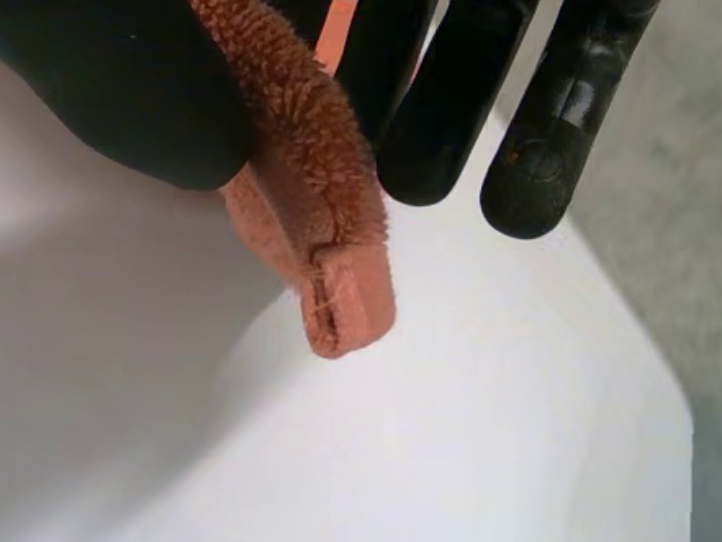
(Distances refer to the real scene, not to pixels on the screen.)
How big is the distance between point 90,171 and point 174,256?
46 mm

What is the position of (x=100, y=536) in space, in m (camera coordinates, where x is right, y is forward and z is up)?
(-0.076, 0.189, -0.077)

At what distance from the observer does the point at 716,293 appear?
641mm

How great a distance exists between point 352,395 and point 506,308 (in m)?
0.190

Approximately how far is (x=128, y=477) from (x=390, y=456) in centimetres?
13.0

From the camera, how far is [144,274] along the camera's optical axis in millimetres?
238

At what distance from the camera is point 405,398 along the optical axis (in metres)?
0.323

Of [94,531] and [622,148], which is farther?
[622,148]

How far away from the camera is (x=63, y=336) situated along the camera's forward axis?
205 millimetres

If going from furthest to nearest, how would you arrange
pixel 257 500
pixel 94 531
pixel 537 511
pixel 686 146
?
pixel 686 146 → pixel 537 511 → pixel 257 500 → pixel 94 531

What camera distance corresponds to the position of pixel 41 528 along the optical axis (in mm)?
178

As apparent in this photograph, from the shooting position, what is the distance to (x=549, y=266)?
556mm

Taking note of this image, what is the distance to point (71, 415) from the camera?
196 millimetres

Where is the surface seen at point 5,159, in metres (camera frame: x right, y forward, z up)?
(-0.124, 0.216, 0.039)

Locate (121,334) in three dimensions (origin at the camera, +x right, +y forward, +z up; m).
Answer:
(-0.083, 0.221, -0.022)

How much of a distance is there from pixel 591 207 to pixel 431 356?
0.379m

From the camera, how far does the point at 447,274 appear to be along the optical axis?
412 mm

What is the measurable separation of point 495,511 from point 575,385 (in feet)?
0.552

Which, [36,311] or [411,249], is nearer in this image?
[36,311]

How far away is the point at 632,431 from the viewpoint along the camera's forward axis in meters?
0.522

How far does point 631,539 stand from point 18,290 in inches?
15.89

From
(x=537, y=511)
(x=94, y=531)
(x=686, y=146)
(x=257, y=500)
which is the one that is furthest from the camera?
(x=686, y=146)

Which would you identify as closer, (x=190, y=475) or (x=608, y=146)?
(x=190, y=475)
